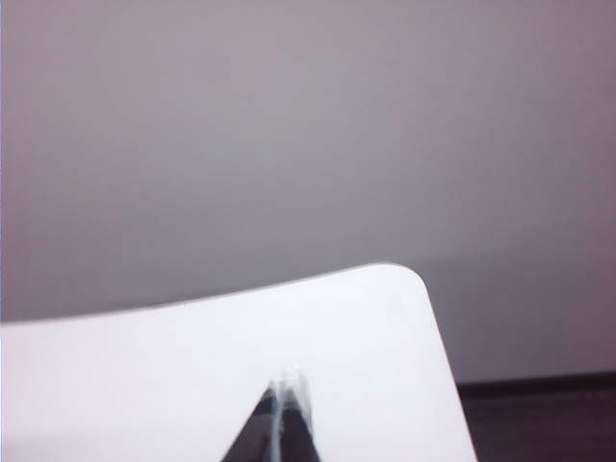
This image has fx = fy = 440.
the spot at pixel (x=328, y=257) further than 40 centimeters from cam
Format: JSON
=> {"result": true}
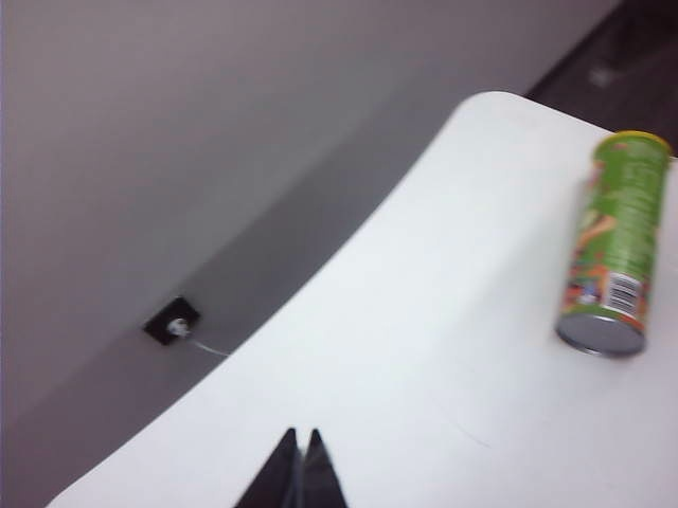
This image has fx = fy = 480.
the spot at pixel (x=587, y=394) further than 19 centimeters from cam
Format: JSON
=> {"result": true}
